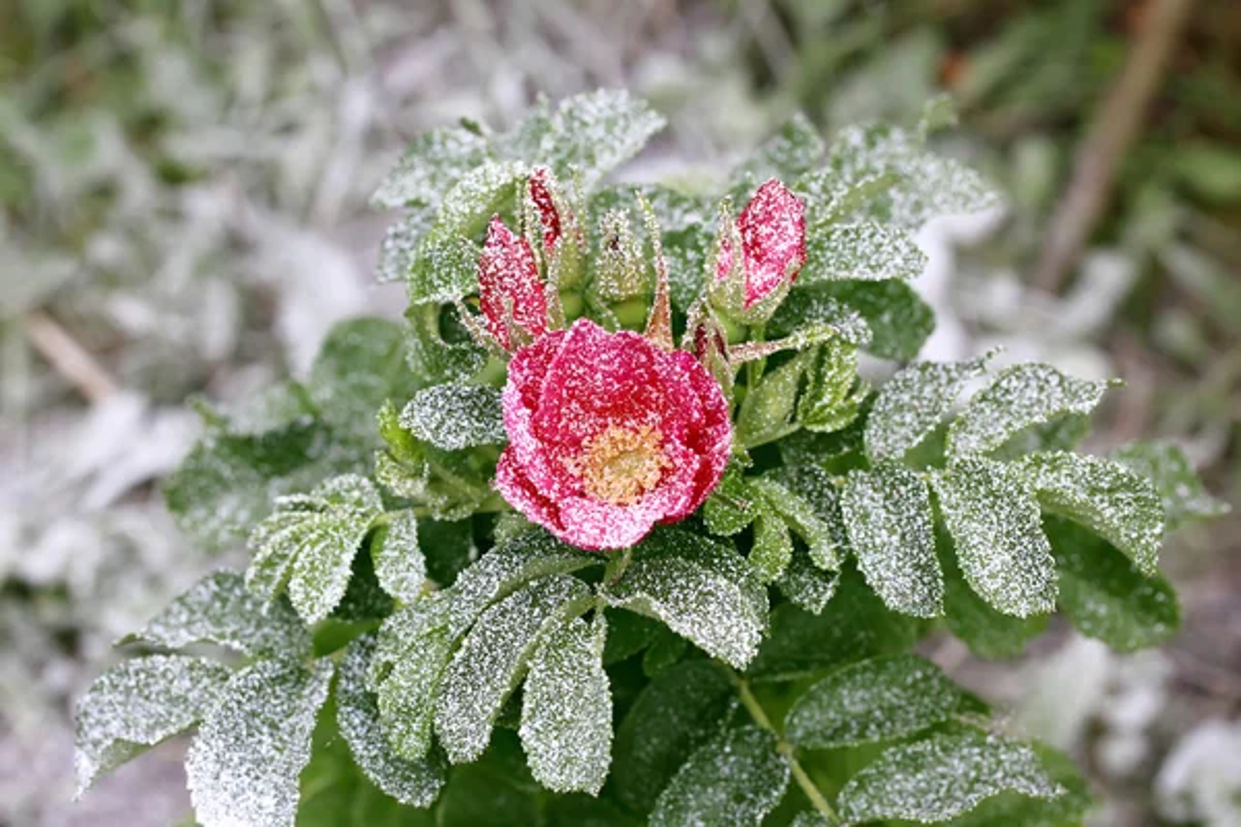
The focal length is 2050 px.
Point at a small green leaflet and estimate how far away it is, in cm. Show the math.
Location: (871, 703)
Opposite edges: (784, 724), (954, 685)
Span in pixels = √((954 - 784)² + (724 - 685)²) = 174 px
True span ≈ 3.7 cm
Depth = focal length × true span / span in pixels = 2050 × 3.7 / 174 = 43.6 cm
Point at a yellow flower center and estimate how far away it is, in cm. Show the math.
Location: (621, 464)
Opposite edges: (580, 476), (662, 451)
Span in pixels = √((662 - 580)² + (476 - 451)²) = 86 px
True span ≈ 1.6 cm
Depth = focal length × true span / span in pixels = 2050 × 1.6 / 86 = 38.1 cm
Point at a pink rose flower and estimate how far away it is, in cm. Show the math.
Location: (609, 435)
Opposite edges: (505, 429), (731, 441)
Span in pixels = √((731 - 505)² + (441 - 429)²) = 226 px
True span ≈ 4.2 cm
Depth = focal length × true span / span in pixels = 2050 × 4.2 / 226 = 38.1 cm
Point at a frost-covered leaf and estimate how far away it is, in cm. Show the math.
Location: (226, 619)
Opposite edges: (123, 639), (305, 627)
Span in pixels = √((305 - 123)² + (639 - 627)²) = 182 px
True span ≈ 3.9 cm
Depth = focal length × true span / span in pixels = 2050 × 3.9 / 182 = 43.9 cm
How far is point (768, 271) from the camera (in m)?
0.394
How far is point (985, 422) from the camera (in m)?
0.420
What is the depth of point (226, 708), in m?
0.414
